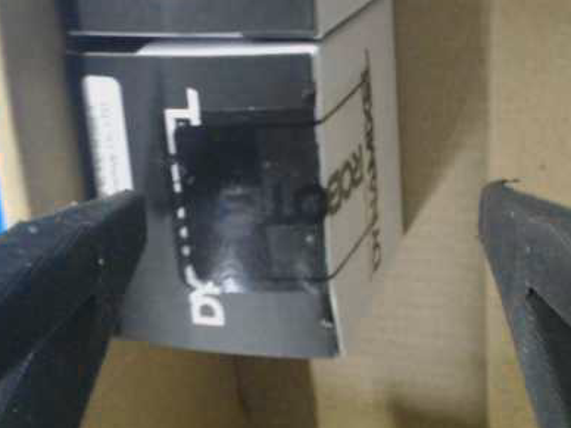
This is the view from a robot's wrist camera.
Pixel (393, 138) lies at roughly 20.6cm from the camera.
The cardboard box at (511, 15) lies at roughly 19.0cm from the camera.
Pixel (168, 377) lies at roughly 22.2cm from the camera.
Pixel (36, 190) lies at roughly 17.3cm from the camera.
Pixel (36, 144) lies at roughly 17.2cm from the camera.
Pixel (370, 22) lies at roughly 18.5cm from the camera.
